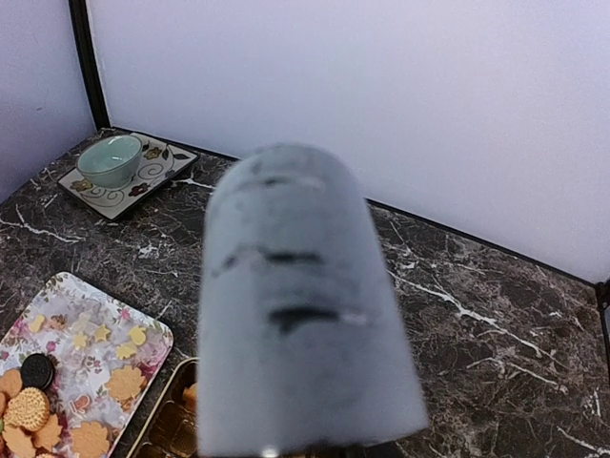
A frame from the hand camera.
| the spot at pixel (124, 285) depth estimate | 14.9 in |
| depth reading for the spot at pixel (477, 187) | 17.8 in |
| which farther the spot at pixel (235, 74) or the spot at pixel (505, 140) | the spot at pixel (235, 74) |
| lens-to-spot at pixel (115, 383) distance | 11.2 in |
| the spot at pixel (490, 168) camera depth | 16.7 in |
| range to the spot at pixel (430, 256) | 17.6 in |
